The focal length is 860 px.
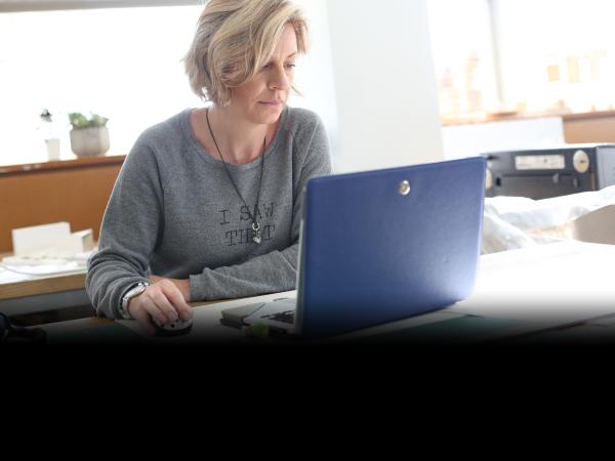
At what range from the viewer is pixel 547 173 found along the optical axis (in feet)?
8.13

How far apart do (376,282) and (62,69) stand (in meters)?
2.75

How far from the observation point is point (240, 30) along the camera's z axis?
172 centimetres

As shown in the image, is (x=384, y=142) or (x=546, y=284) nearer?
(x=546, y=284)

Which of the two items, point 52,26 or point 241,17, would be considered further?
point 52,26

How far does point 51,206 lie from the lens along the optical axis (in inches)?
127

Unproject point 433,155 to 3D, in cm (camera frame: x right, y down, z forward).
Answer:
(42, -25, 286)

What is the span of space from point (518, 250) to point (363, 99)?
1063 millimetres

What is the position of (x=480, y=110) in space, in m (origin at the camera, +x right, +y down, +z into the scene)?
(0.87, -0.61, 4.36)

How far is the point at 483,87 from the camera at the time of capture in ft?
15.0

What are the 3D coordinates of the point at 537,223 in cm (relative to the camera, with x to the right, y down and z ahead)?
(55, -2, 206)

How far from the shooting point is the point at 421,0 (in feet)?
9.20

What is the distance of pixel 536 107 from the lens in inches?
170

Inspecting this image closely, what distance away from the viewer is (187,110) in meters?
1.91

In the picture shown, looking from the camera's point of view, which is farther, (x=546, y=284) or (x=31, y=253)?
(x=31, y=253)

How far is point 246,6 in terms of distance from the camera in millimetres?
1735

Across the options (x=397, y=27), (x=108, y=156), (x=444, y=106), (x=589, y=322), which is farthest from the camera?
(x=444, y=106)

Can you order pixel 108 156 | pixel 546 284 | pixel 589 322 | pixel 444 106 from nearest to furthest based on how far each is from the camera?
pixel 589 322 < pixel 546 284 < pixel 108 156 < pixel 444 106

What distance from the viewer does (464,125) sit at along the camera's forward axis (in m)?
3.64

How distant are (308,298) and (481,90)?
3.48 m

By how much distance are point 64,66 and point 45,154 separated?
384 millimetres

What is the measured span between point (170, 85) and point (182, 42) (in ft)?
0.63

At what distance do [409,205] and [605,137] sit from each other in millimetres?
2853
